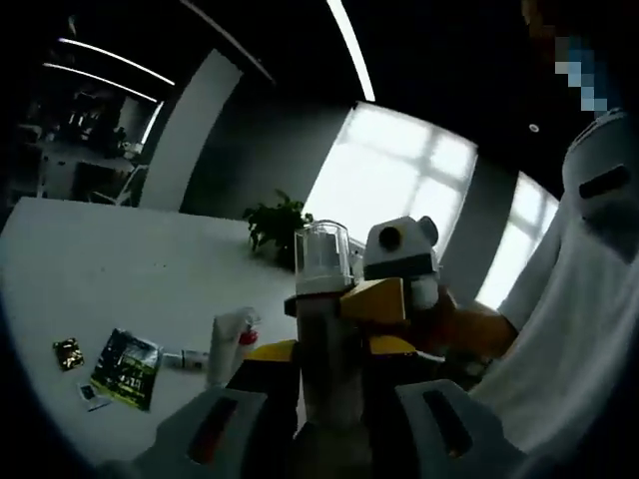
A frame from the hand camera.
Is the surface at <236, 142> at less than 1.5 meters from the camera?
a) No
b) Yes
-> a) No
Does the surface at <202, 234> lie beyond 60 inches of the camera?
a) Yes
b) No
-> b) No
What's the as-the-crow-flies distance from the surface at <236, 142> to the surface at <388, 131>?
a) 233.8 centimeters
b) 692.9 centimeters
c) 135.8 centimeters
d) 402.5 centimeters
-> a) 233.8 centimeters
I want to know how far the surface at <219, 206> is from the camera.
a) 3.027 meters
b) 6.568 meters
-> a) 3.027 meters
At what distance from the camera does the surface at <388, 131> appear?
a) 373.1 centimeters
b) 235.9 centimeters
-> b) 235.9 centimeters
